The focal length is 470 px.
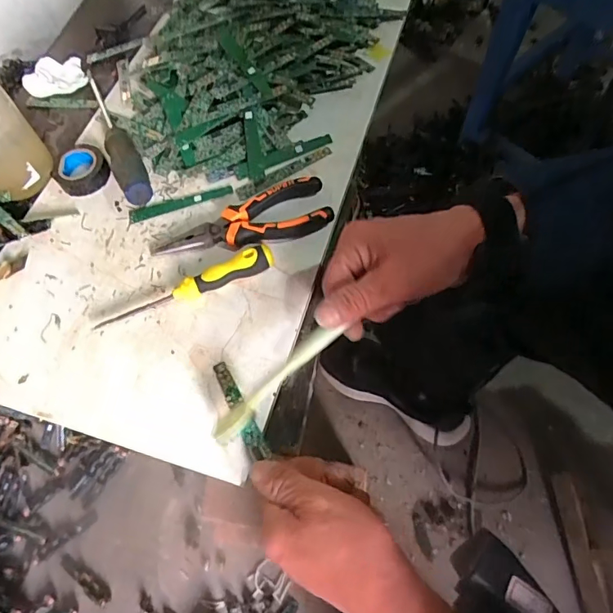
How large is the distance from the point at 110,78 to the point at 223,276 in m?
0.331

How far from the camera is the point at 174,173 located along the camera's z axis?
1.494 feet

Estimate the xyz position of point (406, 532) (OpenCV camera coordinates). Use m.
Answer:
(0.144, 0.327, 0.686)

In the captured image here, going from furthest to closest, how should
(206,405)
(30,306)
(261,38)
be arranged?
(261,38) → (30,306) → (206,405)

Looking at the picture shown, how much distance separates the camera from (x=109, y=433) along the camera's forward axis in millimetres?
346

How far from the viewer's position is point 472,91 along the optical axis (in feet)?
3.057

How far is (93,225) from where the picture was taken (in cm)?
43.9

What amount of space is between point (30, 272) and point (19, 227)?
4.8 centimetres

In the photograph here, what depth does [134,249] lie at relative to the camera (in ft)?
1.385

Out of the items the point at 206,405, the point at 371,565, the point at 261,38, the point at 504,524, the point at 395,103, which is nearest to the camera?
the point at 371,565

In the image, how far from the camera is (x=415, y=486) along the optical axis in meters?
0.714

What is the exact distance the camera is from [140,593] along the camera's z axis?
0.685 m

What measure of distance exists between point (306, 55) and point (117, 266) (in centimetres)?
28.5

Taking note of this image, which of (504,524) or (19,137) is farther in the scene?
(504,524)

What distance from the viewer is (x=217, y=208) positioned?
0.438m

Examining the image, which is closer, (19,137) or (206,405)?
(206,405)

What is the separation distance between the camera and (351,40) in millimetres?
504

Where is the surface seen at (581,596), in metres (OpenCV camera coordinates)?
(0.350, 0.370, 0.613)

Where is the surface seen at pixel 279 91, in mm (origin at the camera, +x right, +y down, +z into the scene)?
(-26, -207, 458)

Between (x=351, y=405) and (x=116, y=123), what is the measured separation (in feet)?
1.767

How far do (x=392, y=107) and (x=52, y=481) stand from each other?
944 mm

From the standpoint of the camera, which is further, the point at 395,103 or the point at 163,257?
the point at 395,103

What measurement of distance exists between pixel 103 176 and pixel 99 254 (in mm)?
85
